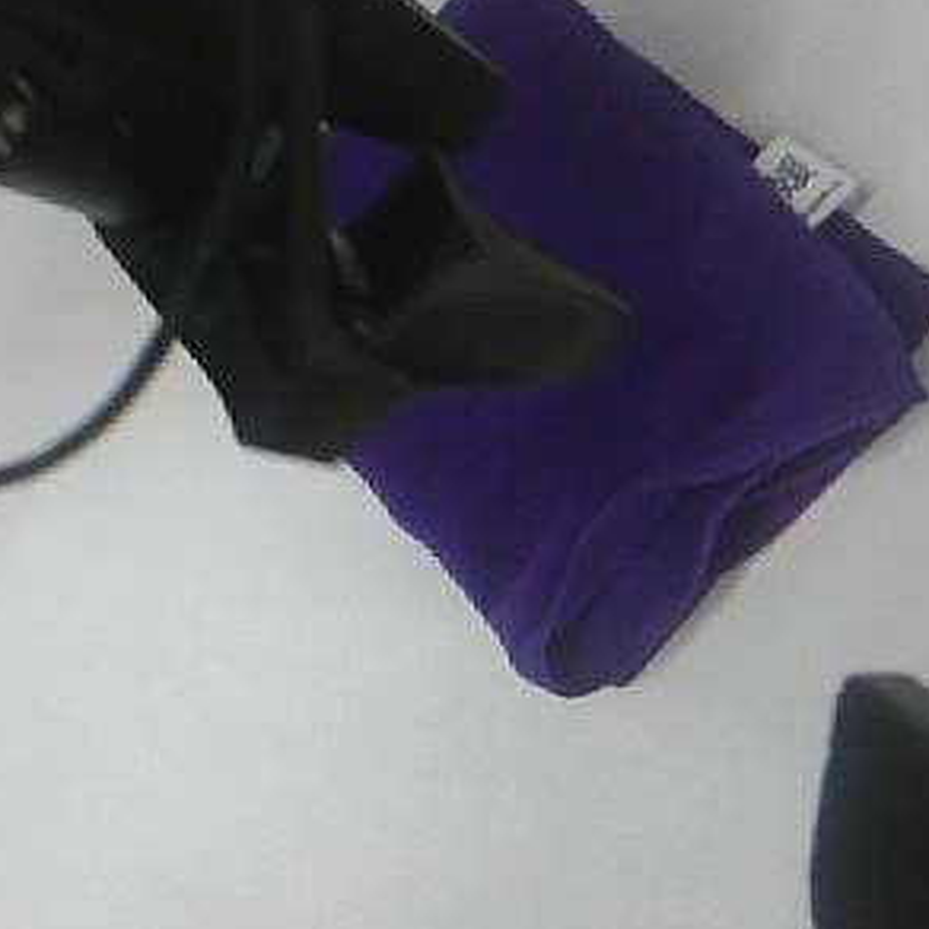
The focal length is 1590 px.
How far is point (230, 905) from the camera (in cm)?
43.2
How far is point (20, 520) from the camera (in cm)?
46.0
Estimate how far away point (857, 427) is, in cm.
39.1
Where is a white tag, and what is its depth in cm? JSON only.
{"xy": [800, 173], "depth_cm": 40.1}
